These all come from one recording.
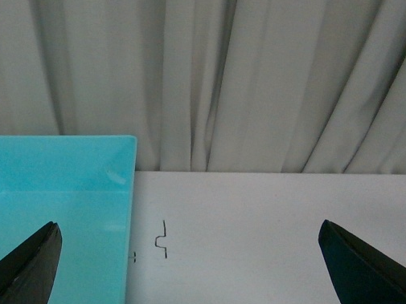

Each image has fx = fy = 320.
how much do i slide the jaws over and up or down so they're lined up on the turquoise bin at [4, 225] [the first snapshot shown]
22.7 centimetres left and 24.5 centimetres down
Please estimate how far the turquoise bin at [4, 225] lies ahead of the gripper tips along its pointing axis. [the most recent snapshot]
27.2 centimetres
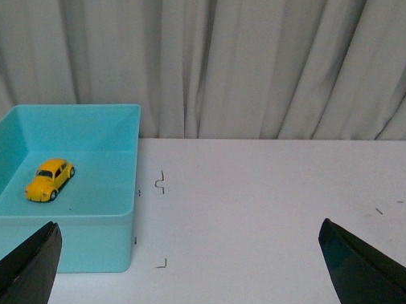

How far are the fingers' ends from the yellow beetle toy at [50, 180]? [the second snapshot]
43.4 centimetres
